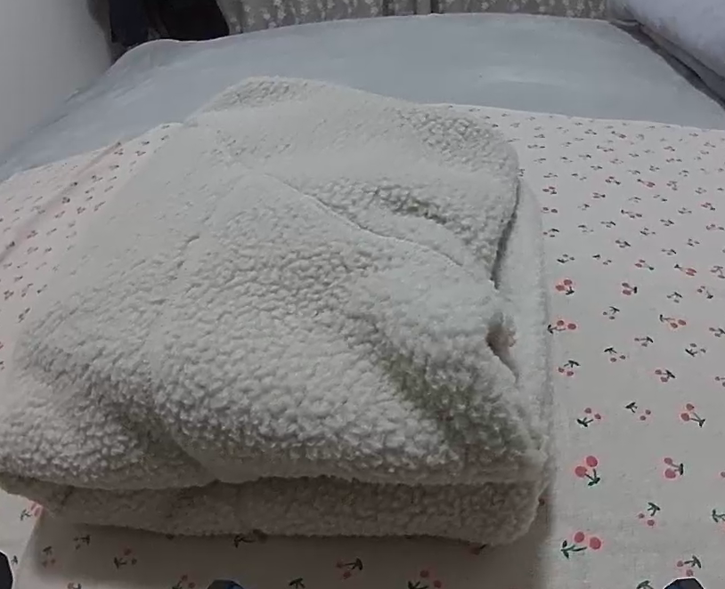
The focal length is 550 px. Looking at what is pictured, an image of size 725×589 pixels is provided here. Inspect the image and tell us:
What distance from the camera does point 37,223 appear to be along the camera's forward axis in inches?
18.36

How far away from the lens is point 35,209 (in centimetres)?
49.7

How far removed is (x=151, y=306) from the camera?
0.663 feet

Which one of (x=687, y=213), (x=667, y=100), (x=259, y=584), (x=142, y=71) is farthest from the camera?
(x=142, y=71)

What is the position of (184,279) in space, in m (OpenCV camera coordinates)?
(-0.069, -0.008, 0.208)

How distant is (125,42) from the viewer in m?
2.054

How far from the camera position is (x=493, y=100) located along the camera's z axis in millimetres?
677

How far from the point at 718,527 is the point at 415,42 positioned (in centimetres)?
104.1

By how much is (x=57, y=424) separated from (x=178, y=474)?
5.8 cm

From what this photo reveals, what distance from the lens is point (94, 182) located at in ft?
1.687

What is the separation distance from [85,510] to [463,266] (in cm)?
18.8

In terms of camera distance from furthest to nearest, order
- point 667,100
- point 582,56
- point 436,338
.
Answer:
point 582,56, point 667,100, point 436,338

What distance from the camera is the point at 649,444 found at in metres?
0.222

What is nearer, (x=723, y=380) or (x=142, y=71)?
(x=723, y=380)

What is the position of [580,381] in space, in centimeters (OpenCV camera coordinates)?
(11.0, 4.2, 26.2)

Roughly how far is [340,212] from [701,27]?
88.9 cm

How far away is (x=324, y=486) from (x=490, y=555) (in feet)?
0.238

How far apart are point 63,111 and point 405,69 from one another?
0.785m

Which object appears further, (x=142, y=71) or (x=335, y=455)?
(x=142, y=71)

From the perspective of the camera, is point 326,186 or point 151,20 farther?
point 151,20

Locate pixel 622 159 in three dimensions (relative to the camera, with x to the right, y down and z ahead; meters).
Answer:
(0.245, -0.145, 0.492)

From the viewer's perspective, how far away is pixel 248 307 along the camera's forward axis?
191 millimetres

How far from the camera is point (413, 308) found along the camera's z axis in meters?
0.163
